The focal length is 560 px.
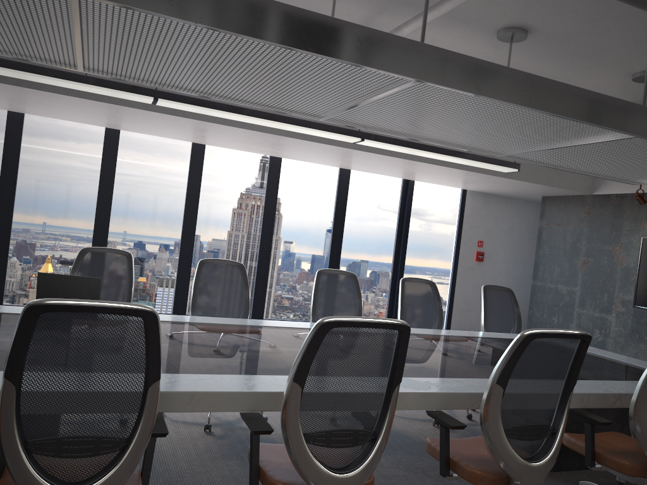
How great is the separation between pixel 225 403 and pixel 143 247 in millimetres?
5826

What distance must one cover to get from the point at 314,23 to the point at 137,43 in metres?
0.94

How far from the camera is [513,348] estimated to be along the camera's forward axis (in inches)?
94.9

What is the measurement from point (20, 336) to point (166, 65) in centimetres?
200

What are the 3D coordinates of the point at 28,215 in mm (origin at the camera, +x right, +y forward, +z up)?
(-3783, 7191, 345)

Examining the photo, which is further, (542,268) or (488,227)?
(488,227)

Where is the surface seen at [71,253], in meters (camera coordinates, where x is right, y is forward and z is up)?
(-3.33, 7.40, -0.15)

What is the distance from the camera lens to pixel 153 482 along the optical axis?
306 cm

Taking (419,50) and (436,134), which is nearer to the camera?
(419,50)

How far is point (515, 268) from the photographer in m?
10.1

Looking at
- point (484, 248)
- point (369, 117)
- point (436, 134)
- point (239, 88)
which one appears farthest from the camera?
point (484, 248)

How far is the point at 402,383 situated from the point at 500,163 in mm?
4076

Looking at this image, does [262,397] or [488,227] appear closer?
[262,397]

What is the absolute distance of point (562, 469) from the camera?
3.92m

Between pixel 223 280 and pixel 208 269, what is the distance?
0.50 feet

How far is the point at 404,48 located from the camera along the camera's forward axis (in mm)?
2828

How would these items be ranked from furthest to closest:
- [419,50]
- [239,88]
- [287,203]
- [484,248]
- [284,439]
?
[484,248] > [287,203] > [239,88] > [419,50] > [284,439]

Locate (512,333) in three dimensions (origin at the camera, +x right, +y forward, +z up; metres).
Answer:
(1.89, 5.63, -0.91)

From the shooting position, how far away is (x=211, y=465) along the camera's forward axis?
3369mm

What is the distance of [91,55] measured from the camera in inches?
125

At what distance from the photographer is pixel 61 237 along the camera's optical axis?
7346mm

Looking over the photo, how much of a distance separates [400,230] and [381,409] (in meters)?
7.10

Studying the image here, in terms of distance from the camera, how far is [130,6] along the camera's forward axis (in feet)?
7.64
